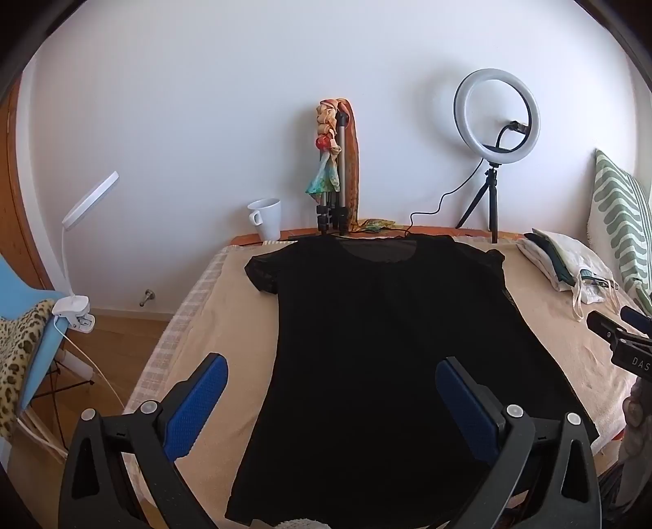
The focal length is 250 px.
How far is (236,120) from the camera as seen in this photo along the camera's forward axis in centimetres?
49.5

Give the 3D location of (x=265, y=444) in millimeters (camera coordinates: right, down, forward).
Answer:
(-63, 161, 204)

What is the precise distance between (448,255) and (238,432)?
0.48 metres

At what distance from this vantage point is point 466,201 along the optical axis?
1.975ft

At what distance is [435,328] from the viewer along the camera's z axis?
0.32m

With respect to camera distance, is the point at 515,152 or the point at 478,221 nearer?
the point at 515,152

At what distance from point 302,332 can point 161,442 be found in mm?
279

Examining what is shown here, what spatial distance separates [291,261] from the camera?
47.6cm

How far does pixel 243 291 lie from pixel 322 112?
0.40 metres

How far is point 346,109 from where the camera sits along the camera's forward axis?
0.46 m

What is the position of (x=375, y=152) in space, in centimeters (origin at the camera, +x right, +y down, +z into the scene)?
(11.3, -31.5, 54.8)

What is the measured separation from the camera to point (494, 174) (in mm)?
500

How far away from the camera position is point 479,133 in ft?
1.59

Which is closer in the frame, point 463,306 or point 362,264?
point 463,306

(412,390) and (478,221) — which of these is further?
(478,221)

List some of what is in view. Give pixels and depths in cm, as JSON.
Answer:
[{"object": "black t-shirt", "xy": [366, 346], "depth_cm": 30.5}, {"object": "beige blanket", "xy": [228, 326], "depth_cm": 35.4}]

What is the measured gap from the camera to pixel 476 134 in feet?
1.61
